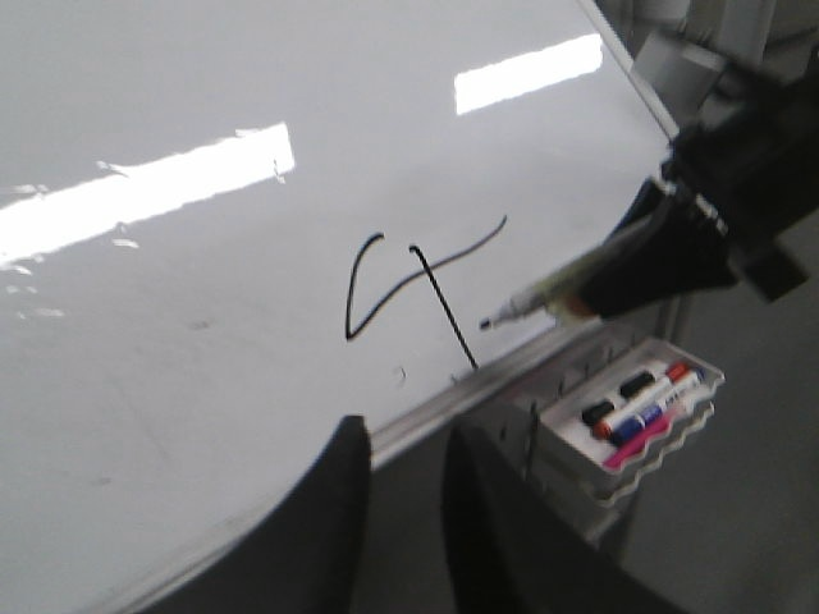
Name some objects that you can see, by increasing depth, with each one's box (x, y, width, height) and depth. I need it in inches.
whiteboard: [0, 0, 665, 613], 14.3 in
white marker tray: [534, 338, 190, 169], 21.6 in
pink marker: [603, 412, 71, 59], 21.9 in
blue marker: [609, 370, 94, 76], 23.1 in
black marker: [581, 399, 33, 28], 23.2 in
black marker: [619, 371, 36, 28], 24.7 in
red marker: [592, 362, 98, 77], 25.5 in

